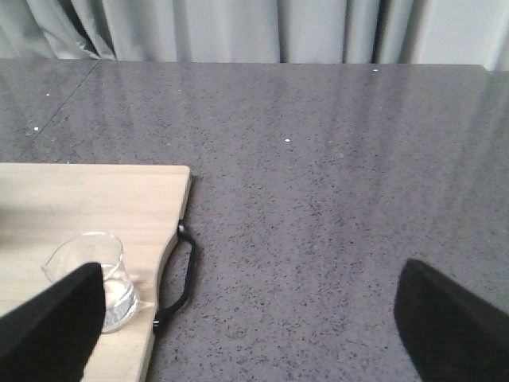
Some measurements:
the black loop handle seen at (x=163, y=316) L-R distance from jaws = left 70 millimeters
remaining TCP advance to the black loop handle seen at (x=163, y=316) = 144 millimeters
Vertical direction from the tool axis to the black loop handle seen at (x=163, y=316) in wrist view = down
